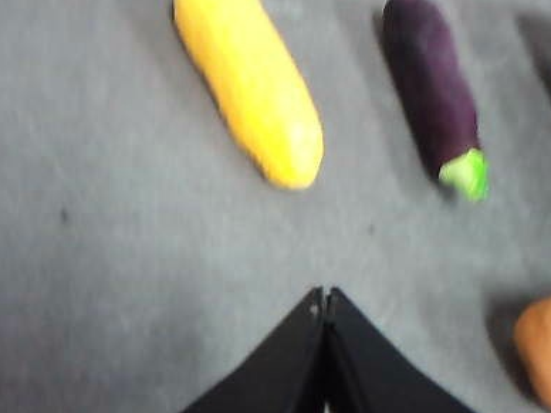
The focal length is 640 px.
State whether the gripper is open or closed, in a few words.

The gripper is closed.

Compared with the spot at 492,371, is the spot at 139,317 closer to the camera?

Yes

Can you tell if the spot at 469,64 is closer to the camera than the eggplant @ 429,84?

No

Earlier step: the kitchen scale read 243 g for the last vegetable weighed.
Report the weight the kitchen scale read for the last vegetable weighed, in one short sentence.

The scale read 243 g.

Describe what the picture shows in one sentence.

A dark gripper points over a grey surface holding a long yellow object, a purple eggplant with a green end, and part of a rounded orange-brown object at the right edge.

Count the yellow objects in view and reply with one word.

One

